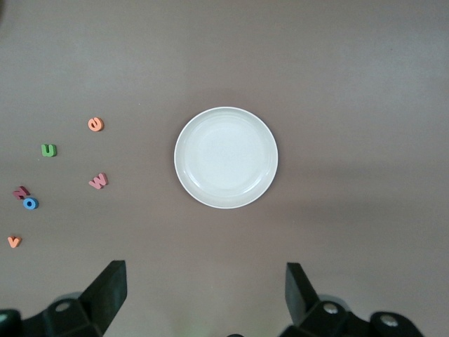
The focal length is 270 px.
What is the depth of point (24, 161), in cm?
54.9
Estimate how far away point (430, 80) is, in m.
0.505
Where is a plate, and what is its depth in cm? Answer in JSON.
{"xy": [225, 149], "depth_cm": 53.4}
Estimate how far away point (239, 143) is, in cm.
53.1
